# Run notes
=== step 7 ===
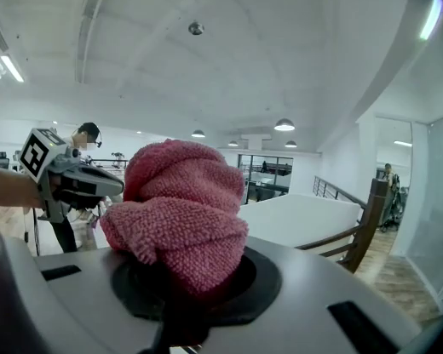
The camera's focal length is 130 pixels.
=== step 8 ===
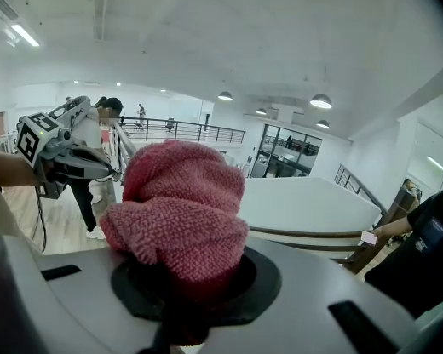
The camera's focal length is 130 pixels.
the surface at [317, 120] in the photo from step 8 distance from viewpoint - 5.33 meters.
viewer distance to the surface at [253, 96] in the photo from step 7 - 3.86 meters.
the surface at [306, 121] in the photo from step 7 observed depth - 4.85 meters.
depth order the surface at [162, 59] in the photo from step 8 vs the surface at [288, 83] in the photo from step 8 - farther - The surface at [288, 83] in the photo from step 8.
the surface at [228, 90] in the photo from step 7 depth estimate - 3.68 meters.
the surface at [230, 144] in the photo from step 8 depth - 7.96 meters.
